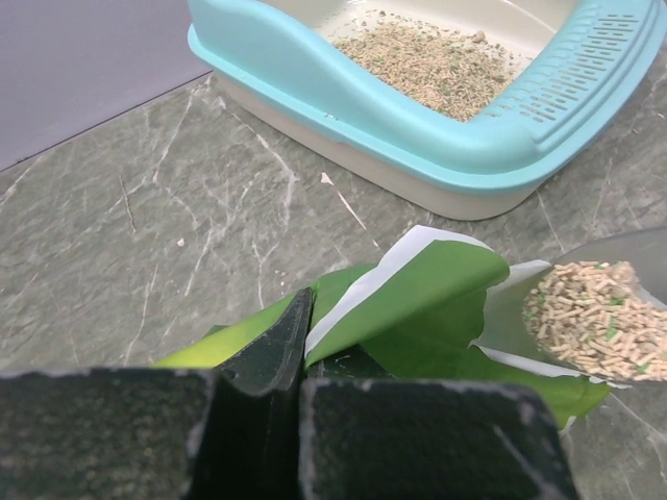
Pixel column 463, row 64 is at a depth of 507 millimeters.
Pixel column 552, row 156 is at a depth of 314 millimeters.
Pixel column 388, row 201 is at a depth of 436 millimeters.
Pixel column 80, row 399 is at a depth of 33 millimeters.
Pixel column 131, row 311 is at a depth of 420 millimeters.
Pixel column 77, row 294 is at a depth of 444 millimeters.
